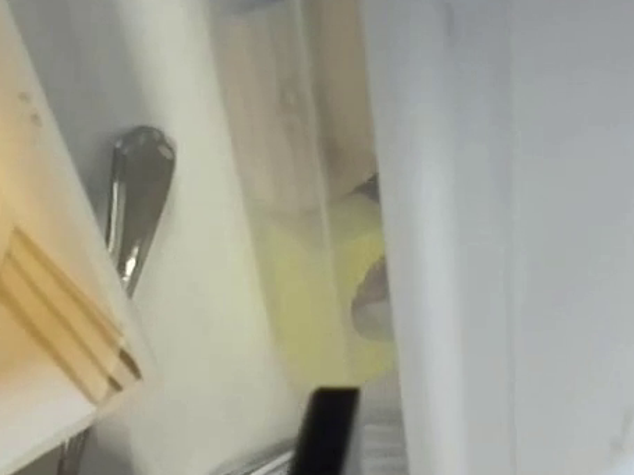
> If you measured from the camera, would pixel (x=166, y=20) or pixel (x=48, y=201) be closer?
pixel (x=48, y=201)
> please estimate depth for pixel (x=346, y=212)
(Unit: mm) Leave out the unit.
356
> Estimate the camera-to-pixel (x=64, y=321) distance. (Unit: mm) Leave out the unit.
262
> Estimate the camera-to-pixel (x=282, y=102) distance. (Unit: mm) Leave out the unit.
318
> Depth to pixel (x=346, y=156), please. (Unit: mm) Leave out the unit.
344
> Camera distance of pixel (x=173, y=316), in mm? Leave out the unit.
331
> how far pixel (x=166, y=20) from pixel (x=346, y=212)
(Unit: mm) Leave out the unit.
101
